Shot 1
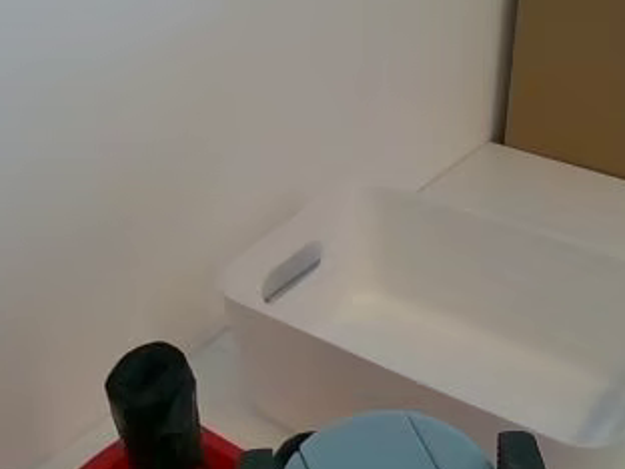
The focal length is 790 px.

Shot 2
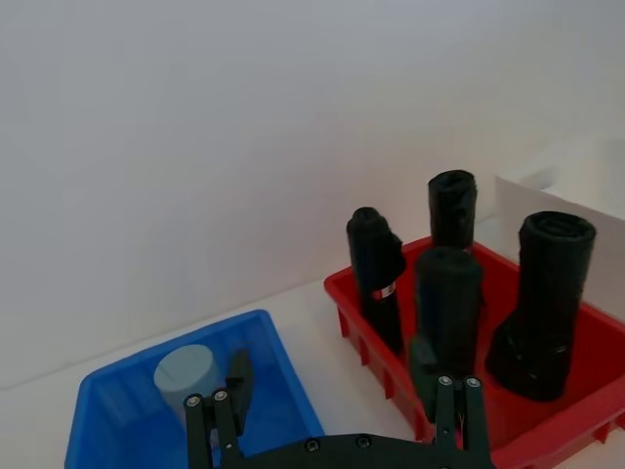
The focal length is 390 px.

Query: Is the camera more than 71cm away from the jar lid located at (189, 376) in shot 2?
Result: no
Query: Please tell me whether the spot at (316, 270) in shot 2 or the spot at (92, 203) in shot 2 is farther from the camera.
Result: the spot at (316, 270) in shot 2
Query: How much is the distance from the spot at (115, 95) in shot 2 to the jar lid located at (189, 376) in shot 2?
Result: ~26.5cm
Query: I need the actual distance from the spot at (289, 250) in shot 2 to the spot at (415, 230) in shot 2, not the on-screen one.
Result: ~19.4cm
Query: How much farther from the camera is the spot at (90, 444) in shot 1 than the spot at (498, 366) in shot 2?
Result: 26.9cm
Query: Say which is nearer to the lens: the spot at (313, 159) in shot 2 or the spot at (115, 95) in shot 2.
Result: the spot at (115, 95) in shot 2
